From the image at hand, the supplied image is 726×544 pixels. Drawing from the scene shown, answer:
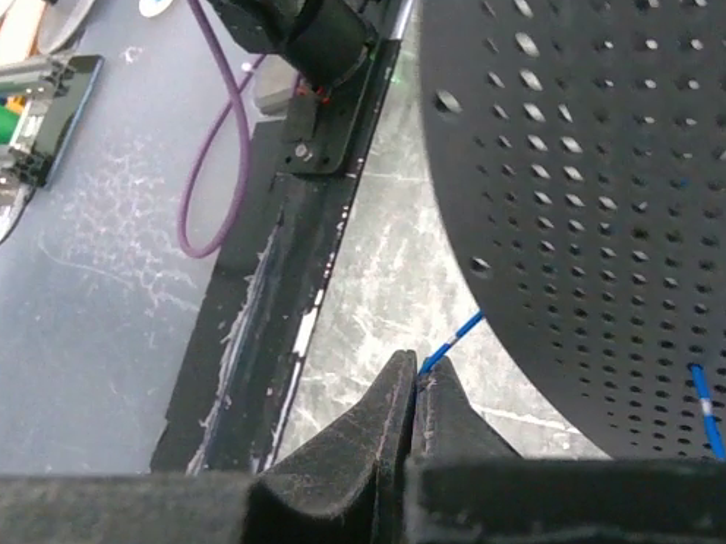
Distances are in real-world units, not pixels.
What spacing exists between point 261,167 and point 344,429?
0.461m

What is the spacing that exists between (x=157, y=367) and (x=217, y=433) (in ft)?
0.313

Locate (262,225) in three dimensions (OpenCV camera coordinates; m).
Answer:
(-0.076, -0.036, 0.514)

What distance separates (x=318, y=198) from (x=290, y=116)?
0.257ft

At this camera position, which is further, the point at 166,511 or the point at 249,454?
the point at 249,454

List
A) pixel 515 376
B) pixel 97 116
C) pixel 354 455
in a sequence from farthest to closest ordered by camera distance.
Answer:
1. pixel 97 116
2. pixel 515 376
3. pixel 354 455

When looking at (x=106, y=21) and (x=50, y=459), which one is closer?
(x=50, y=459)

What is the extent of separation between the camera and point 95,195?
68.3 cm

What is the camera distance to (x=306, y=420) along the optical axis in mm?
431

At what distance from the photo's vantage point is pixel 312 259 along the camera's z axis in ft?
1.553

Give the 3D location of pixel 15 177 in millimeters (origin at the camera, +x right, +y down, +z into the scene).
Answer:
(-395, -108, 786)

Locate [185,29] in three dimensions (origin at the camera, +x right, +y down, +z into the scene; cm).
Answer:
(-17.9, -24.8, 68.5)

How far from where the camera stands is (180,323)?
535mm

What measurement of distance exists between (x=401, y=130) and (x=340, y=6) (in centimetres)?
10.0

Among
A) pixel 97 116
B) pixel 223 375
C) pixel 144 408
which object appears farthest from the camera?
pixel 97 116

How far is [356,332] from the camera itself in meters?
0.429

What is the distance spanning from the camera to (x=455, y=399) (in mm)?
109

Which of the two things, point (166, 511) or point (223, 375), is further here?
point (223, 375)

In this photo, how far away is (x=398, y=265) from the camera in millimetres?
426

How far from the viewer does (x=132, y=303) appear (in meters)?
0.585

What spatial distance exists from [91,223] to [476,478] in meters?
0.697

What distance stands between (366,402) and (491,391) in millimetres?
262

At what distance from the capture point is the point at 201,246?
0.553 meters
